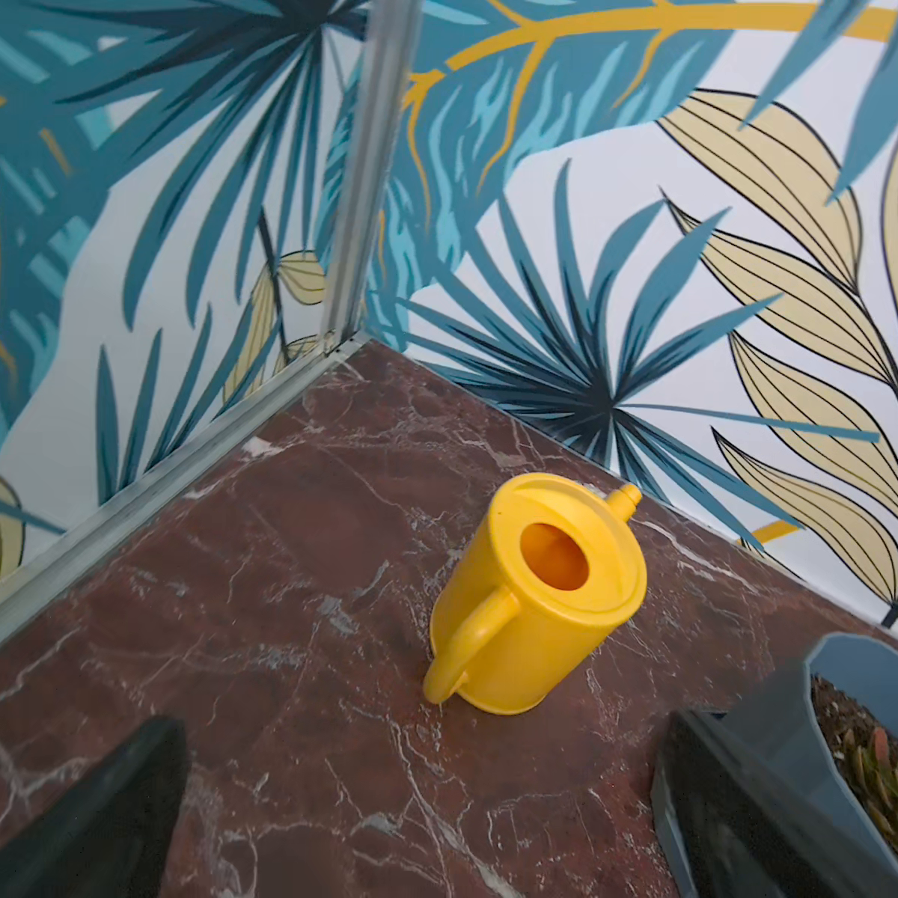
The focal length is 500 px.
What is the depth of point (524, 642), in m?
0.272
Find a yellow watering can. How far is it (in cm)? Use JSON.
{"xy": [523, 590], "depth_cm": 25.4}
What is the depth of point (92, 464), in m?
0.365
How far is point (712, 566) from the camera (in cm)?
48.4
